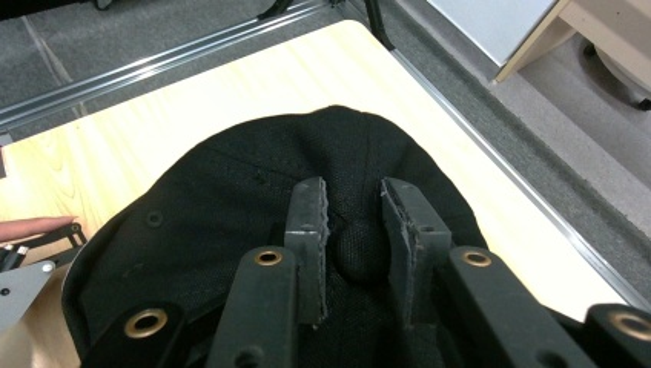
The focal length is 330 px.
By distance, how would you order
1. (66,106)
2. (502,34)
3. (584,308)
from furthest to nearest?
(502,34) → (66,106) → (584,308)

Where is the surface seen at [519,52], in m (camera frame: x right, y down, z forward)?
(0.741, -0.498, 1.260)

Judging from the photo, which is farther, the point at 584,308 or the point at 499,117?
the point at 499,117

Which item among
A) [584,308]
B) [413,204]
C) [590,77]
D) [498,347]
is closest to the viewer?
[498,347]

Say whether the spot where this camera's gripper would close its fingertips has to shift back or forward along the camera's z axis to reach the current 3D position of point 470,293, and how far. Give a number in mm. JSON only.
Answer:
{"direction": "back", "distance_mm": 53}

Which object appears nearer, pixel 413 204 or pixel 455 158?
pixel 413 204

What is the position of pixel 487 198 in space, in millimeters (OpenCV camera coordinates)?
(211, 19, 432)

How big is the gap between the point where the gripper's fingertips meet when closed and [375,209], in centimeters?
0.9

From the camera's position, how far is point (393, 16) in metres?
1.488

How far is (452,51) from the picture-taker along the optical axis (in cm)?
143.7

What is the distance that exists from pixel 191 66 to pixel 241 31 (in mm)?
247

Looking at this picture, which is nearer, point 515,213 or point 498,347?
point 498,347

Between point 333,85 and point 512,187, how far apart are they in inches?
11.10

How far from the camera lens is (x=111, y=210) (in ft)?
1.188

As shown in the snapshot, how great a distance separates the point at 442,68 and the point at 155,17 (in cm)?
116.7

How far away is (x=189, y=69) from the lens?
1.235 m

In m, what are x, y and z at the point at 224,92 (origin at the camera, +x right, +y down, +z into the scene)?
(-0.135, -0.123, 0.450)

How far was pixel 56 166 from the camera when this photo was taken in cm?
37.5

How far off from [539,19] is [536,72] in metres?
0.373

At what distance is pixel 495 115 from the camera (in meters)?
1.313

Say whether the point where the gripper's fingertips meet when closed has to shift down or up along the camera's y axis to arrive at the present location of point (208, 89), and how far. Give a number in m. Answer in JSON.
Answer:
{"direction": "up", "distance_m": 0.133}

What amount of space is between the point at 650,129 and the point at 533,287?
154.9cm

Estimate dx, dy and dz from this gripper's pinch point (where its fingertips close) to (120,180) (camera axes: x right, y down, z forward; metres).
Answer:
(-0.242, -0.011, 0.266)

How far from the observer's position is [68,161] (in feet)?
1.244

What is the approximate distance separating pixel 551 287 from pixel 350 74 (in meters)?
0.380

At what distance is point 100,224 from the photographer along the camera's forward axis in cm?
35.4

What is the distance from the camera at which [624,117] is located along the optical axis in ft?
4.621
